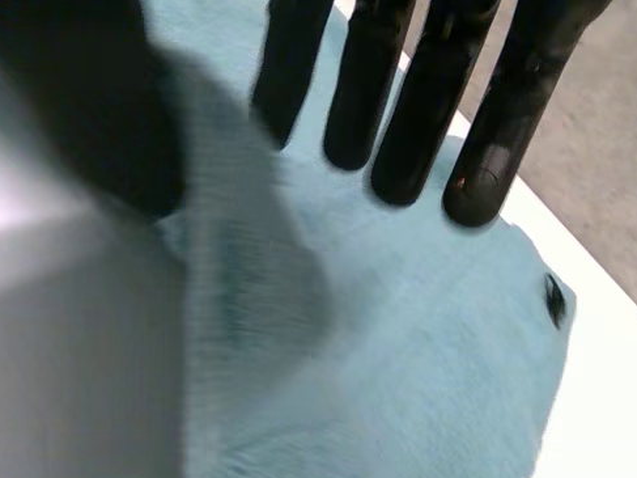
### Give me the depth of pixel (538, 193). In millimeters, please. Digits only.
607

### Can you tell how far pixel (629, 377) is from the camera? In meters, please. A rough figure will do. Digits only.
0.46

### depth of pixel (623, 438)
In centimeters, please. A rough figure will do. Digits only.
40

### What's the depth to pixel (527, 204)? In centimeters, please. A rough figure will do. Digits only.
58

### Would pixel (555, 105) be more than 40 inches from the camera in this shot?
no

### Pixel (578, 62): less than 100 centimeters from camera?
yes

